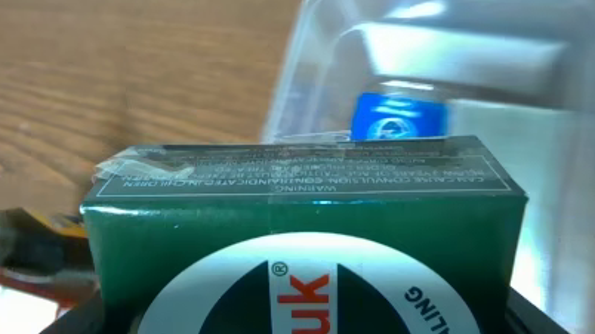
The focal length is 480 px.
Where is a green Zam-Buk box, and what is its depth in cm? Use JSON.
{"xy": [310, 257], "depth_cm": 6.7}
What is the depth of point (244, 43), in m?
0.345
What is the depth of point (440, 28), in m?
0.233
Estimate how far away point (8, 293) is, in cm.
30.4
